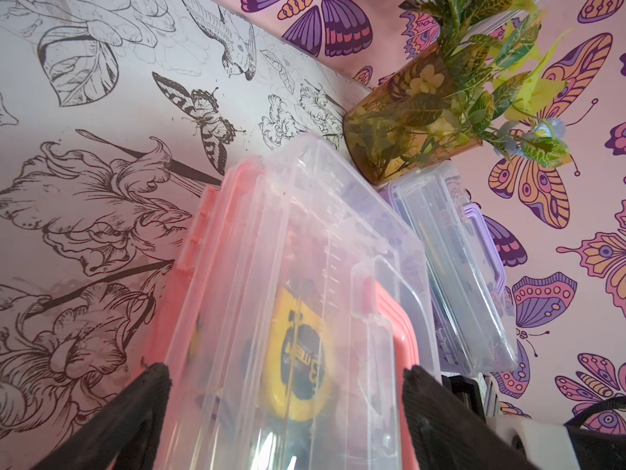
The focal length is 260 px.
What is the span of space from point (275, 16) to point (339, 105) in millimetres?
164

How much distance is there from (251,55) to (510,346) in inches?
18.24

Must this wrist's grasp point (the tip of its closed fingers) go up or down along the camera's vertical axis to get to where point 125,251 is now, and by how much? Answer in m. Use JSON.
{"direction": "up", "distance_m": 0.039}

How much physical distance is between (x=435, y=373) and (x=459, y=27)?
36.8cm

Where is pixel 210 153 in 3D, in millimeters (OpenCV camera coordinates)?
(-96, -71, 235)

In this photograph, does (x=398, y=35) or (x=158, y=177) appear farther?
(x=398, y=35)

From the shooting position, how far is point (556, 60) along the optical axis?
56.1 cm

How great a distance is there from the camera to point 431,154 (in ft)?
1.380

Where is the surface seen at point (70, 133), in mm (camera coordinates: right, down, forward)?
(-157, -61, 154)

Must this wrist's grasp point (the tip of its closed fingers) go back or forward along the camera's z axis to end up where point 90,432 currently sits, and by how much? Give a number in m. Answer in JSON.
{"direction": "back", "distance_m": 0.035}

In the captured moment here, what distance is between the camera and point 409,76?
15.44 inches

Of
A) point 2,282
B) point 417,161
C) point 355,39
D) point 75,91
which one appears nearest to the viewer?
point 2,282

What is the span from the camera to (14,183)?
0.420ft

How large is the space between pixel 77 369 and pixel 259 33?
1.294 feet

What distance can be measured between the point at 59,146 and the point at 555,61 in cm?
80.1

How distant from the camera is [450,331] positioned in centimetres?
36.1

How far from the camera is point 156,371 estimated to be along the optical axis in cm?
8.5

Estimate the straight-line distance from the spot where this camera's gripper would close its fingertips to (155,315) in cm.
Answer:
12.0

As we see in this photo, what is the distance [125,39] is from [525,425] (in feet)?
1.215

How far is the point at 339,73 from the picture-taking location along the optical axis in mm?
537

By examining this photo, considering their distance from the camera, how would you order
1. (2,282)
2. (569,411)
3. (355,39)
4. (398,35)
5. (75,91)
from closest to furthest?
(2,282) < (75,91) < (355,39) < (398,35) < (569,411)

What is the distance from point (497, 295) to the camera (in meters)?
0.377

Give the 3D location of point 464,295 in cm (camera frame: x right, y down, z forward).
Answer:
(18.6, 7.0, 35.0)

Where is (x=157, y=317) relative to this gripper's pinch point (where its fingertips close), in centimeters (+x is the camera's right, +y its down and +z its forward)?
(-9.3, 0.2, 6.8)

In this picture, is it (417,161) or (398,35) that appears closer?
(417,161)

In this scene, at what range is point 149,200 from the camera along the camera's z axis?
0.596ft

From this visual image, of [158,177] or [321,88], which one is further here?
[321,88]
